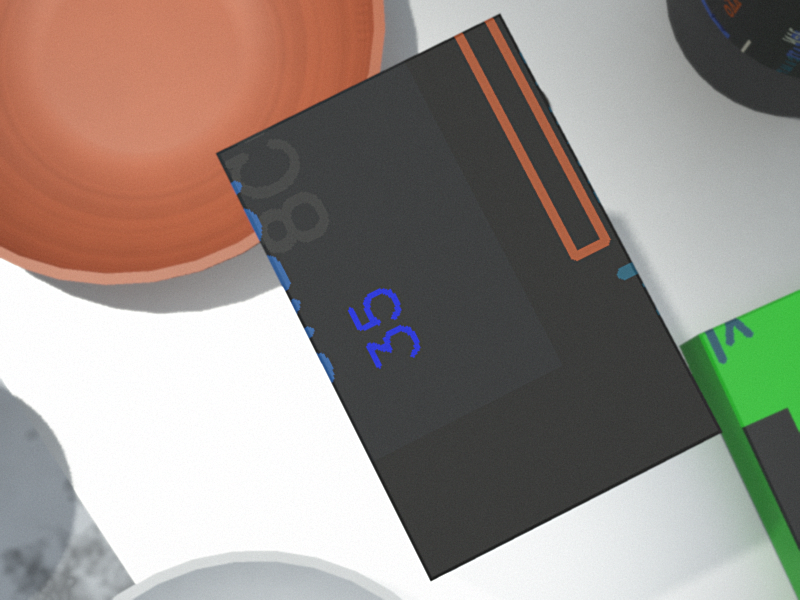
(1) nearer the camera? the spot at pixel x=83, y=38 or the box seen at x=467, y=296
(a) the spot at pixel x=83, y=38
(b) the box seen at x=467, y=296
Solution: (b) the box seen at x=467, y=296
(2) depth from camera for the spot at pixel x=146, y=275
(a) 432 millimeters
(b) 696 millimeters
(c) 1120 millimeters
Solution: (a) 432 millimeters
(3) Which is further off, the spot at pixel x=431, y=368 or the spot at pixel x=100, y=106?
(a) the spot at pixel x=100, y=106
(b) the spot at pixel x=431, y=368
Solution: (a) the spot at pixel x=100, y=106
(4) Depth of the spot at pixel x=346, y=517 from the viewer?
(a) 462 millimeters
(b) 233 millimeters
Solution: (a) 462 millimeters
(5) Calculate the distance from the box seen at x=467, y=296 to the spot at pixel x=346, y=517.
(a) 117 millimeters
(b) 168 millimeters
Solution: (b) 168 millimeters
(6) Is the spot at pixel x=133, y=179 further away from the camera than the spot at pixel x=494, y=395?
(a) Yes
(b) No
Solution: (a) Yes
